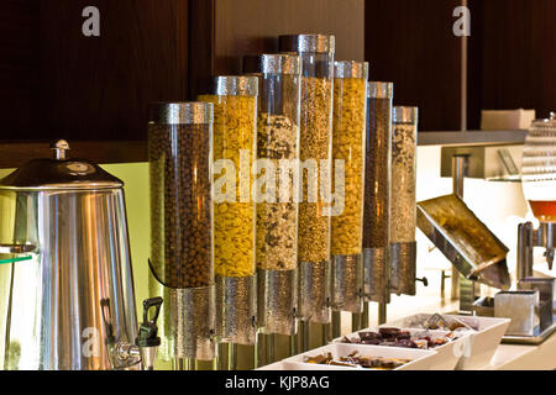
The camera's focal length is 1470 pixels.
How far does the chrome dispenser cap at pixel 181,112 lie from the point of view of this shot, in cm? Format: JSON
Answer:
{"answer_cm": 273}
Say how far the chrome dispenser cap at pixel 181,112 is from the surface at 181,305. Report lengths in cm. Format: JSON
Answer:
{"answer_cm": 36}
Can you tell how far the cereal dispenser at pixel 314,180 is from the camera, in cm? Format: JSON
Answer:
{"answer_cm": 309}
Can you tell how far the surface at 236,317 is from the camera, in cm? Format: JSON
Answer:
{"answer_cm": 288}
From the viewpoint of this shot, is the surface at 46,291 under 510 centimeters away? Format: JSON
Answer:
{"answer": true}
